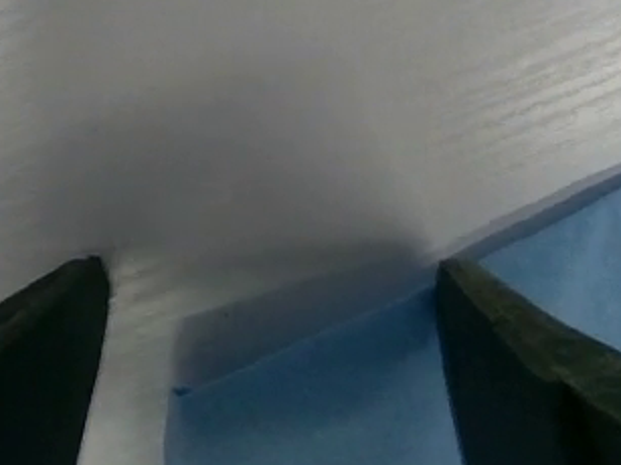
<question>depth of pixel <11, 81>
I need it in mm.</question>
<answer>about 130 mm</answer>
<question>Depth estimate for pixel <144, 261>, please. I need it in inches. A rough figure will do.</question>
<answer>about 6 in</answer>
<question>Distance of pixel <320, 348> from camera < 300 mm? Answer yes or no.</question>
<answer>yes</answer>
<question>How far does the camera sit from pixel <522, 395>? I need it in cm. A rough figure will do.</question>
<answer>about 9 cm</answer>
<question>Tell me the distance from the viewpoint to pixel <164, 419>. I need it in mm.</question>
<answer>about 164 mm</answer>
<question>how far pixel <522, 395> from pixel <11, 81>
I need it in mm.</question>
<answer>about 94 mm</answer>
